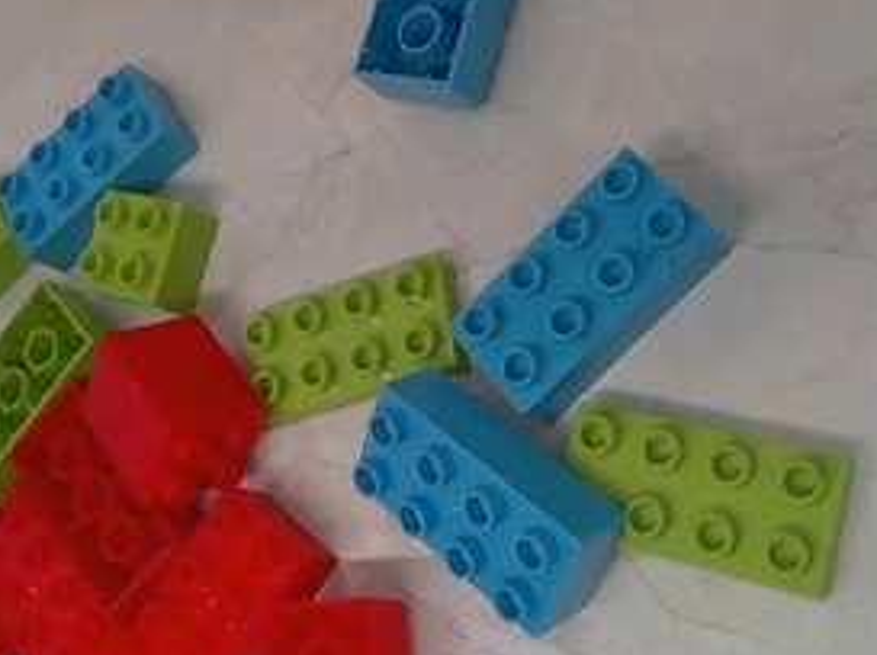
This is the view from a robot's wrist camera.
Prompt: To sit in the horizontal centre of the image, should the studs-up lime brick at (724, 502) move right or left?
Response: Left.

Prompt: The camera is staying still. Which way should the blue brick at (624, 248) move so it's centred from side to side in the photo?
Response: Left.

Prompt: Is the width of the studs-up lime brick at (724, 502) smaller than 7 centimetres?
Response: Yes.

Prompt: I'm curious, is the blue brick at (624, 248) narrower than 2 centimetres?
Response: No.

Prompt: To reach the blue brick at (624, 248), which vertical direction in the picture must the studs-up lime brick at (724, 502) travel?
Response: Up.

